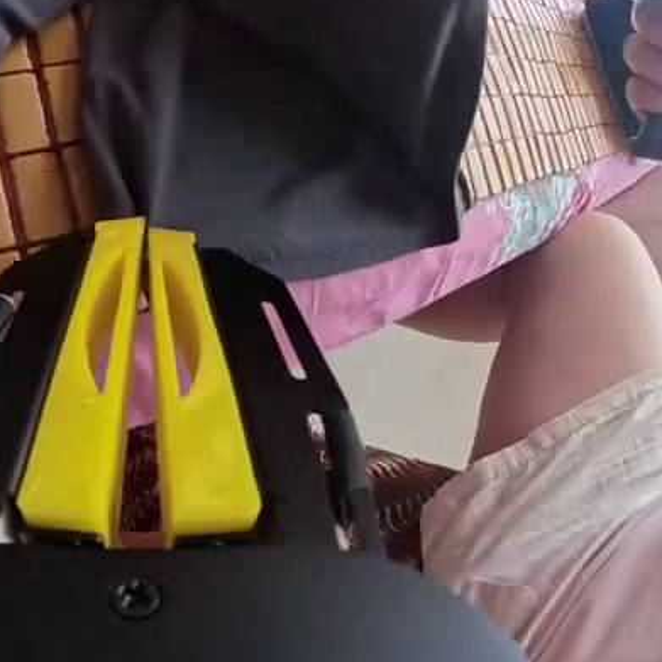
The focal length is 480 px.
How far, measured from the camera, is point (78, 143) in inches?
8.35

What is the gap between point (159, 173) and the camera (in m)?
0.228

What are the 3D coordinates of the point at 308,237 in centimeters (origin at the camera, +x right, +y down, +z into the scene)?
(-1.2, -5.5, 28.8)

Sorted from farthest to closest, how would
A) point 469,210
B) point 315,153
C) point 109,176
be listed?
point 469,210 > point 315,153 > point 109,176

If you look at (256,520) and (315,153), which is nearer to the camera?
(256,520)

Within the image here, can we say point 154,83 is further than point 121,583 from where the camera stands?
Yes

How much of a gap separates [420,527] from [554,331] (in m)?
0.271

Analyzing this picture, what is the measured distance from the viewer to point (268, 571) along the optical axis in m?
0.058

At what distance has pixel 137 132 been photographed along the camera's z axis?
0.219 metres

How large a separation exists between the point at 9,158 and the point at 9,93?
0.037 metres

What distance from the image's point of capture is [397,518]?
0.521 meters

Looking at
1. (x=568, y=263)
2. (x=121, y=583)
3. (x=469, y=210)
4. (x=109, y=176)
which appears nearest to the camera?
(x=121, y=583)

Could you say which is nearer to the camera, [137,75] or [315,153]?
[137,75]

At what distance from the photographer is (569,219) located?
66.6cm

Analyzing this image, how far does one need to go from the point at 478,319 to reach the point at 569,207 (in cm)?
21.4

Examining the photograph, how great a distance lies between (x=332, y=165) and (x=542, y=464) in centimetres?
36.1

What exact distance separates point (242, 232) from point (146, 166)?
6.7cm

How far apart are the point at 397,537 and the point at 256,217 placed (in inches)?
14.57

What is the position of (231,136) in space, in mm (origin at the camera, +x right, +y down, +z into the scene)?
(-54, -111, 255)

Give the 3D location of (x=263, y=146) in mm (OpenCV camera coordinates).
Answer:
(-36, -108, 267)

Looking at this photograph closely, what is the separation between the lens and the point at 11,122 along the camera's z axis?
0.187 meters

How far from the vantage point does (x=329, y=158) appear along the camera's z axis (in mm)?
291

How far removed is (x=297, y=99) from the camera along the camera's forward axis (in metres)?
0.274
